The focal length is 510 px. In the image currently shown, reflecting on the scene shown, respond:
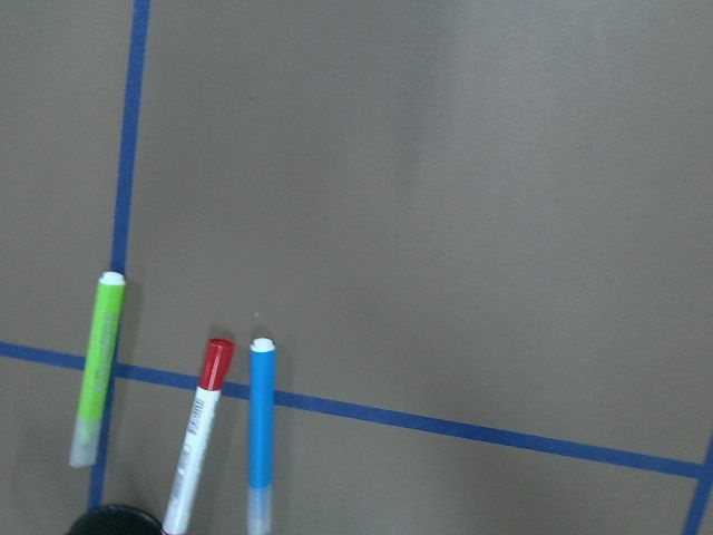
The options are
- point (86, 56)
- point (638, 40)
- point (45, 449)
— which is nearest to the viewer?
point (638, 40)

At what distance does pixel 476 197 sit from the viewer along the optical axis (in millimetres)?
312

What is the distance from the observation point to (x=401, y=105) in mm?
309

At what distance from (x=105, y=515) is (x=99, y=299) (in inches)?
5.97

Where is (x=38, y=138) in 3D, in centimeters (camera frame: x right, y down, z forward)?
(-20.4, -8.1, 32.9)

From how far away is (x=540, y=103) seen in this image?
0.302m

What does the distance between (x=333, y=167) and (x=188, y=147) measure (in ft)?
0.302

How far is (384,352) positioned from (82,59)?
264mm

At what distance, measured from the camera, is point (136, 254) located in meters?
0.333

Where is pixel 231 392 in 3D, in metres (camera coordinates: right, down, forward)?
(-0.083, 0.084, 0.340)

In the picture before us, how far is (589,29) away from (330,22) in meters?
0.151

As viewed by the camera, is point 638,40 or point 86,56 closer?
point 638,40

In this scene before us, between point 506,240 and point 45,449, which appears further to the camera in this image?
point 45,449

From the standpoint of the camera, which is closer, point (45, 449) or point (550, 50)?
point (550, 50)

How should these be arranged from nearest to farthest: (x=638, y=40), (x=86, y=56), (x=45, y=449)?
(x=638, y=40)
(x=86, y=56)
(x=45, y=449)

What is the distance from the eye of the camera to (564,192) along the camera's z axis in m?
0.307

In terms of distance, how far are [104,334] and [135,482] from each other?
0.108m

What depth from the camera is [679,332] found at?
31.2 centimetres

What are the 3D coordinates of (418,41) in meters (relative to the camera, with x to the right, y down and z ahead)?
(0.036, -0.132, 0.303)

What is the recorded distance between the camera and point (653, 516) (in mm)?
328

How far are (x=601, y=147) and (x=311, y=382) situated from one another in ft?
0.750

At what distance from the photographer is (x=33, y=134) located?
32.9 cm

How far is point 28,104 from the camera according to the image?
12.85 inches
